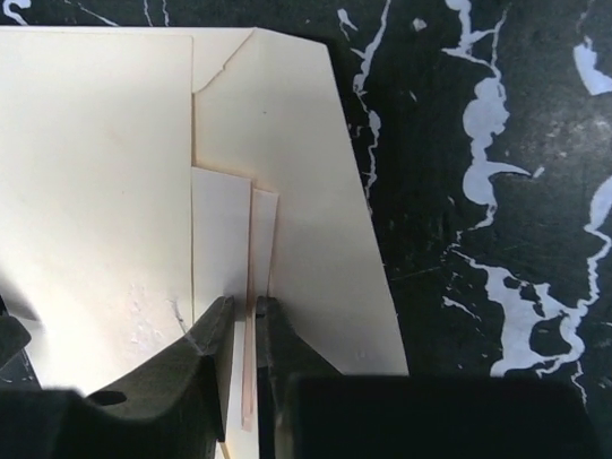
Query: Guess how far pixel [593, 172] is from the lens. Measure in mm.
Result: 108 mm
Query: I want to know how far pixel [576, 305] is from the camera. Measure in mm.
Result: 125 mm
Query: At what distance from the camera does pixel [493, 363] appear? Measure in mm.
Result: 141 mm
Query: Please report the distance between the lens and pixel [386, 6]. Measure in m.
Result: 0.101 m
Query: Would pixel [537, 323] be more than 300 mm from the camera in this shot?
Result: no
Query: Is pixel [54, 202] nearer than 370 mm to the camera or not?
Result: yes
